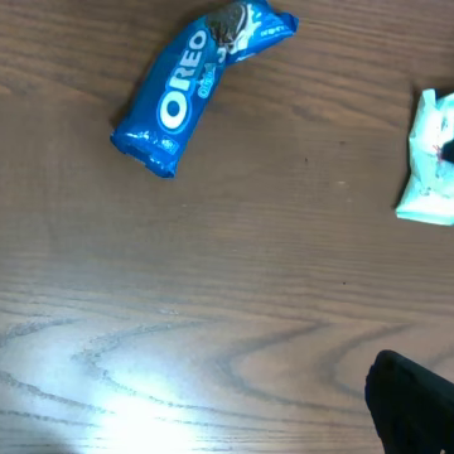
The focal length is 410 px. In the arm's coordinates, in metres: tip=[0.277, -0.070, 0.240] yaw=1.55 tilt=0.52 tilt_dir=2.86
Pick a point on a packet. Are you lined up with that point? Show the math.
Packet: pixel (452, 196)
Going straight down, the gripper lands at: (124, 279)
Offset right in the image ≈ 0.298 m
Offset up in the image ≈ 0.078 m
Image right, in the arm's axes = (cos(yaw), sin(yaw)) = (cos(1.55), sin(1.55)) = (0.021, 1.000)
Image up, in the arm's axes = (-sin(yaw), cos(yaw)) = (-1.000, 0.021)
Move = offset right × image right + offset up × image up = 0.298 × (0.021, 1.000) + 0.078 × (-1.000, 0.021) = (-0.072, 0.300) m
Goal = tip + move = (0.277, -0.070) + (-0.072, 0.300) = (0.205, 0.230) m
Distance to move = √((-0.072)² + 0.300²) = 0.309 m
Lined up (within 0.02 m)? 0.309 ≥ 0.02, so no
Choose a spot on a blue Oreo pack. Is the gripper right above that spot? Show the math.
Blue Oreo pack: pixel (238, 30)
Going straight down, the gripper lands at: (124, 279)
Offset right in the image ≈ 0.083 m
Offset up in the image ≈ 0.197 m
Image right, in the arm's axes = (cos(yaw), sin(yaw)) = (cos(1.55), sin(1.55)) = (0.021, 1.000)
Image up, in the arm's axes = (-sin(yaw), cos(yaw)) = (-1.000, 0.021)
Move = offset right × image right + offset up × image up = 0.083 × (0.021, 1.000) + 0.197 × (-1.000, 0.021) = (-0.195, 0.087) m
Goal = tip + move = (0.277, -0.070) + (-0.195, 0.087) = (0.082, 0.017) m
Distance to move = √((-0.195)² + 0.087²) = 0.214 m
Lined up (within 0.02 m)? 0.214 ≥ 0.02, so no
